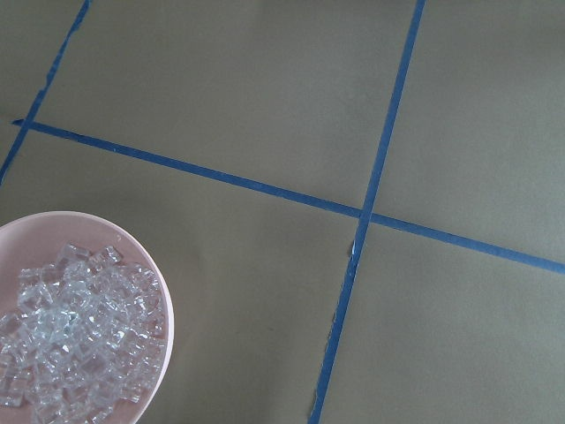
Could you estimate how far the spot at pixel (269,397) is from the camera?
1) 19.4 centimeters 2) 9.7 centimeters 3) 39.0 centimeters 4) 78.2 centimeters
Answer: 3)
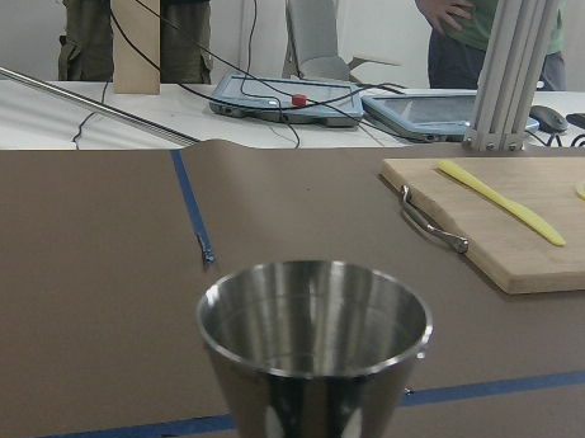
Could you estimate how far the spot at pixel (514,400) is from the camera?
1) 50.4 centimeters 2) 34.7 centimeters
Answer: 2)
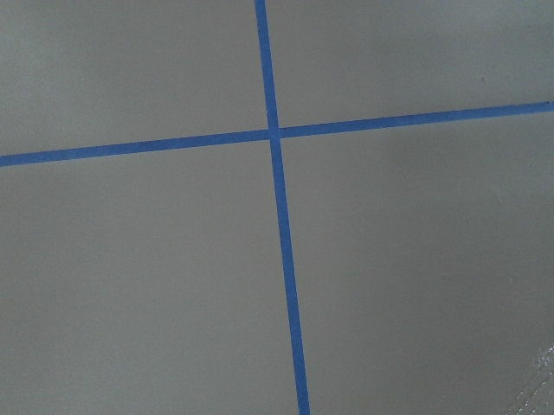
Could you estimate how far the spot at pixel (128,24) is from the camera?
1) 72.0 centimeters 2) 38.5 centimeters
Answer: 2)
